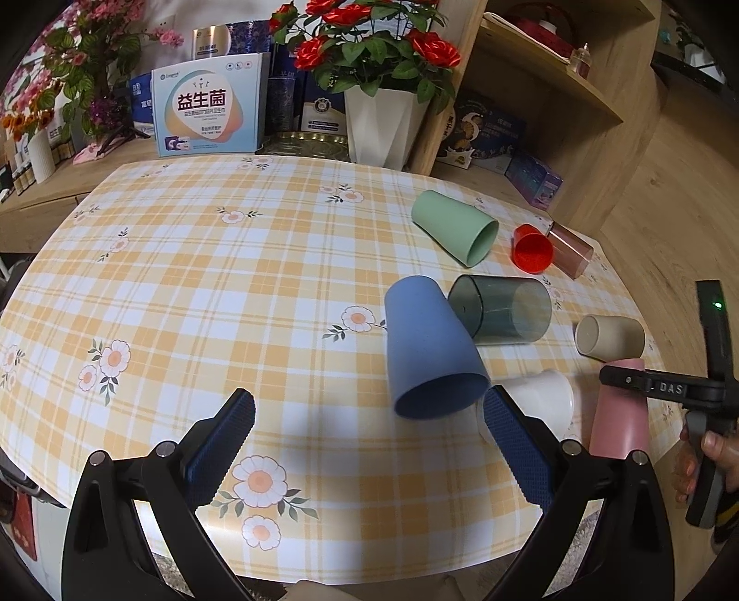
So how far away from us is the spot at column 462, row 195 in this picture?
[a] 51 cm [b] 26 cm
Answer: a
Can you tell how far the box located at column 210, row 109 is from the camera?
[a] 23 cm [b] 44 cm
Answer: b
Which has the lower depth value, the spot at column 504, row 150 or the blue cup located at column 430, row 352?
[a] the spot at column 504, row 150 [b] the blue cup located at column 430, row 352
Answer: b
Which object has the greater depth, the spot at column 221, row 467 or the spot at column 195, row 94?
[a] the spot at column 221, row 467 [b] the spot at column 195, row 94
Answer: b
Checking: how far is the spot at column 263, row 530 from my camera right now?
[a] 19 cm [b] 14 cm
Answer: b
